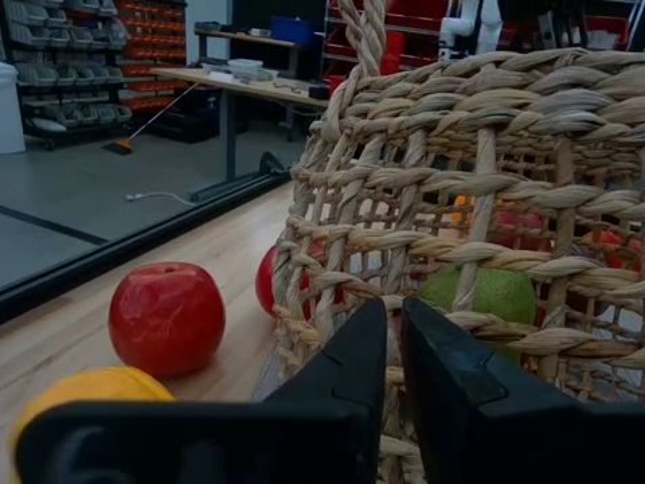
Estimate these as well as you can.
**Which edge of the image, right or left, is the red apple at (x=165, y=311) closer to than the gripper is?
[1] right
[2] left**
2

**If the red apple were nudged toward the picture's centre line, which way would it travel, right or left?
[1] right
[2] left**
1

